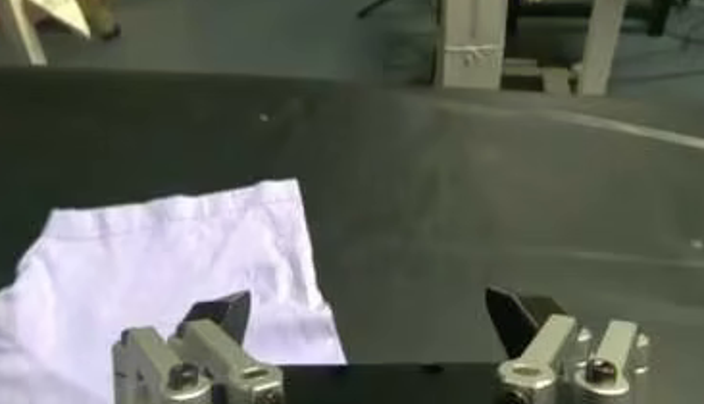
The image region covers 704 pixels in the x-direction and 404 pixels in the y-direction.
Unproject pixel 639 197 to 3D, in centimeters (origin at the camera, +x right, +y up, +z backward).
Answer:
(17.3, 0.3, -38.4)

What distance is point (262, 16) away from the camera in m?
2.362

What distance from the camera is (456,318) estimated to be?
0.324m

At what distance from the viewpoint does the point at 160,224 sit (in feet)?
1.242

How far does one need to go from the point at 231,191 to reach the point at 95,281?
0.318ft

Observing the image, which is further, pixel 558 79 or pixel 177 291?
pixel 558 79

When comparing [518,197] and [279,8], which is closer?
[518,197]

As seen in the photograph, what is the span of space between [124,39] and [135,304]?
7.087 ft

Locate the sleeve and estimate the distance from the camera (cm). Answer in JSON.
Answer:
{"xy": [183, 252], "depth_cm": 36.2}

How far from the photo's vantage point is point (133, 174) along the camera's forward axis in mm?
418

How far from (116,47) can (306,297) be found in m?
2.152

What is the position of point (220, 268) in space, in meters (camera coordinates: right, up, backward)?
(-0.073, -0.036, -0.352)

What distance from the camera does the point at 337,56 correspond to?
2.113 m

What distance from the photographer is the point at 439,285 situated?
34.0cm

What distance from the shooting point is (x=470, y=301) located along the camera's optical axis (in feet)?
1.088

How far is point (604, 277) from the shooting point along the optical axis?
1.113 ft

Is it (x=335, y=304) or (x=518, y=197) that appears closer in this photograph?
(x=335, y=304)

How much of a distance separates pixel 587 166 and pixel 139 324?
11.15 inches
